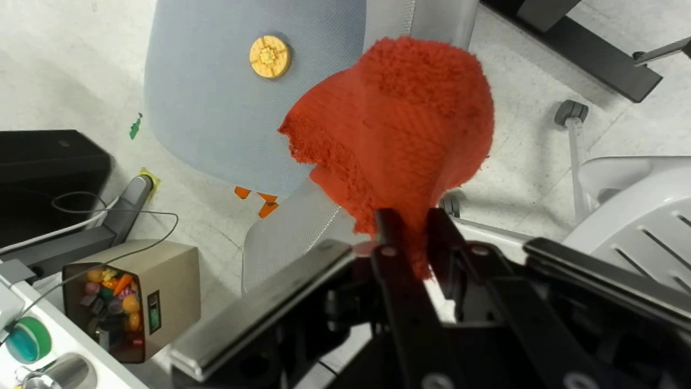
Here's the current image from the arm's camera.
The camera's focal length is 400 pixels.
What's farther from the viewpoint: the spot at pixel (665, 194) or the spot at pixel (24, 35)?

The spot at pixel (24, 35), by depth.

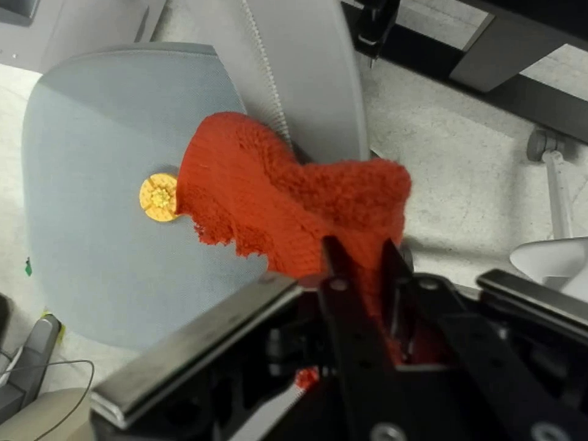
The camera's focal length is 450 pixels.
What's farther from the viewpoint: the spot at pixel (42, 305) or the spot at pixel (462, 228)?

The spot at pixel (42, 305), by depth.

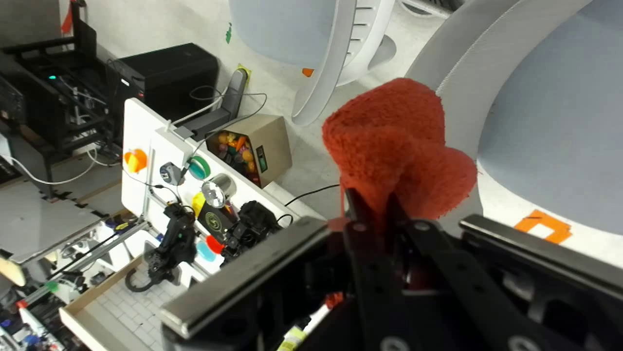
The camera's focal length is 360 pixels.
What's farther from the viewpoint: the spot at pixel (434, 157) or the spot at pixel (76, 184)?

The spot at pixel (76, 184), by depth.

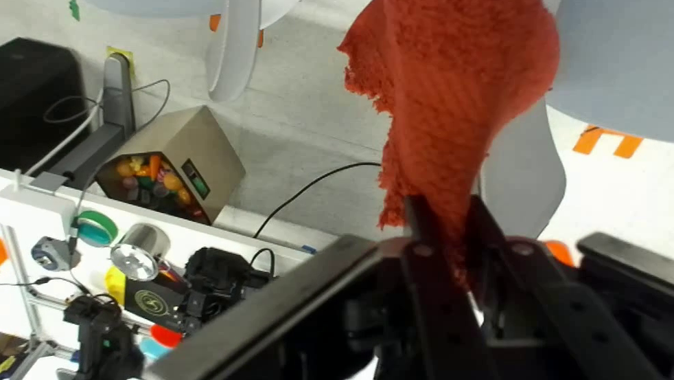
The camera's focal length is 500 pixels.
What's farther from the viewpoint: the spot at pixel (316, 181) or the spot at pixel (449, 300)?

The spot at pixel (316, 181), by depth.

